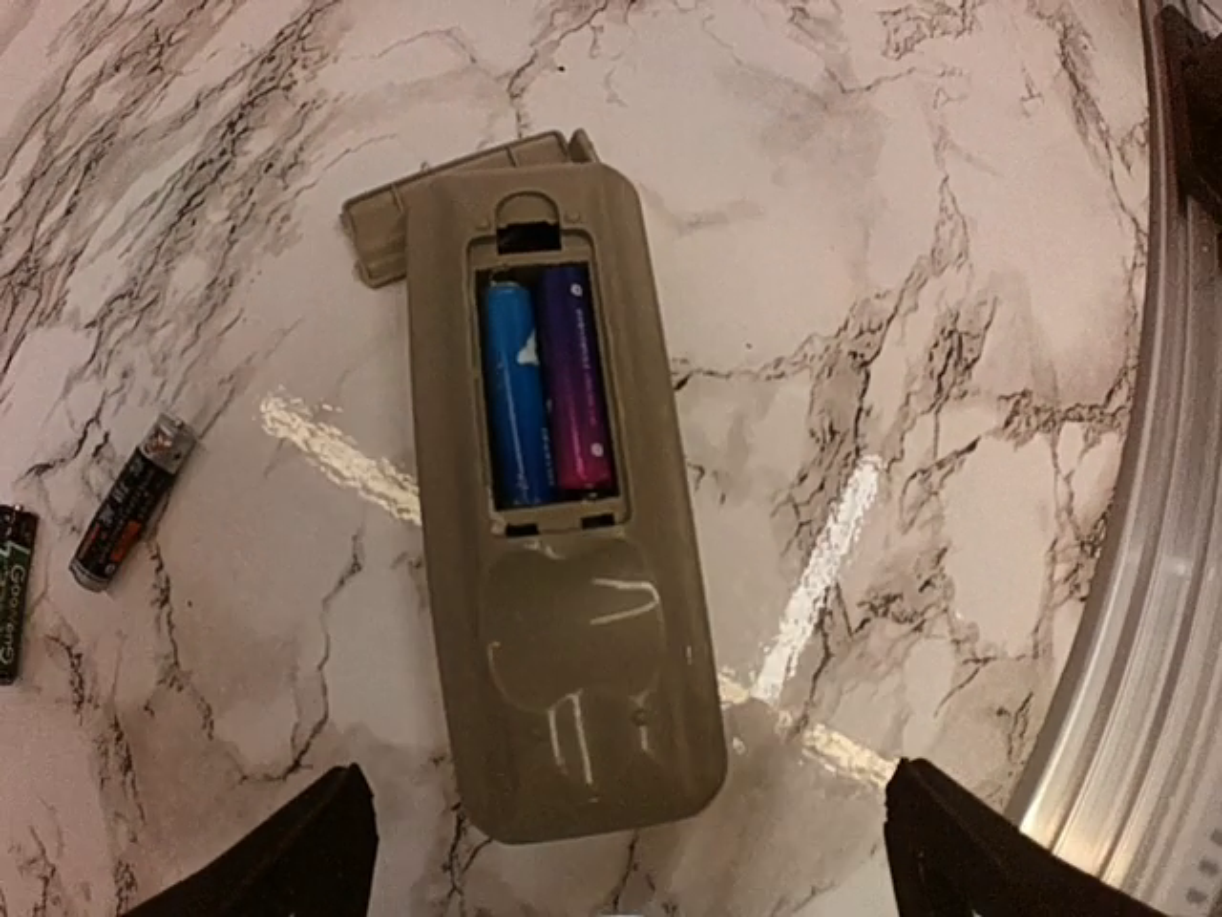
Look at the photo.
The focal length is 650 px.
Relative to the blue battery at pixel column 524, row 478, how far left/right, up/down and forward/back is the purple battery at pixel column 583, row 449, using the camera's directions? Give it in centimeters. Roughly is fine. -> 1 cm to the right, 0 cm up, 0 cm forward
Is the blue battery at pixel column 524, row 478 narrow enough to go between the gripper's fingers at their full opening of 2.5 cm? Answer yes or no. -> yes
